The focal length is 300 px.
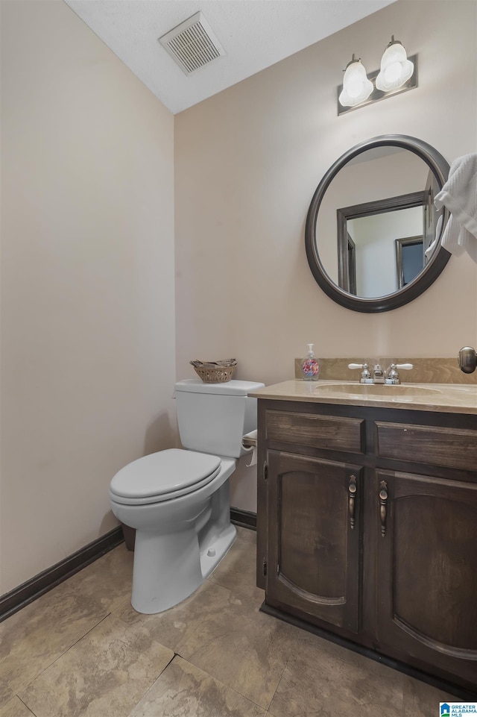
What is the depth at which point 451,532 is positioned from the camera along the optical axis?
2.69 feet

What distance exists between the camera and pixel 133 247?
5.69 feet

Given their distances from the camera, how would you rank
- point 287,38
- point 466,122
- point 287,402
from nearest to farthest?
point 287,402
point 466,122
point 287,38

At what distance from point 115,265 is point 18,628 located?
1.58 meters

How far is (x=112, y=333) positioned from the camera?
63.6 inches

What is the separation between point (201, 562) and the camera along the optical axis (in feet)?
4.57

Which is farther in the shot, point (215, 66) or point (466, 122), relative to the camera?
point (215, 66)

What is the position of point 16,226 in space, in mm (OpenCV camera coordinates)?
(-887, -526, 1205)

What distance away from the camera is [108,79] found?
5.21 ft

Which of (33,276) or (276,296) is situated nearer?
(33,276)

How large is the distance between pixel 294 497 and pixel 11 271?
1.37 meters

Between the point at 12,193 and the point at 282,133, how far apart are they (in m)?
1.34

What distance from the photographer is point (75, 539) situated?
1405 mm

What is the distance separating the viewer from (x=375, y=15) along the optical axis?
4.65 feet

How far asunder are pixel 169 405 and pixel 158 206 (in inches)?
50.1

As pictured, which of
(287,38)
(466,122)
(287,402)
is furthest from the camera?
(287,38)

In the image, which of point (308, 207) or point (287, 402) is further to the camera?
point (308, 207)

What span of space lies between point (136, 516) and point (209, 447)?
1.74 ft

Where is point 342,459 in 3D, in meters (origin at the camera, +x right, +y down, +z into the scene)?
(0.33, 0.32, 0.97)

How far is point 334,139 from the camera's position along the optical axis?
4.90ft

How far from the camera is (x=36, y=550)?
1253mm

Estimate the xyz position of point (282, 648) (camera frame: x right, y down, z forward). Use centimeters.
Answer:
(15, 98, 102)

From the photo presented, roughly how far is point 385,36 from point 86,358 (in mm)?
2060
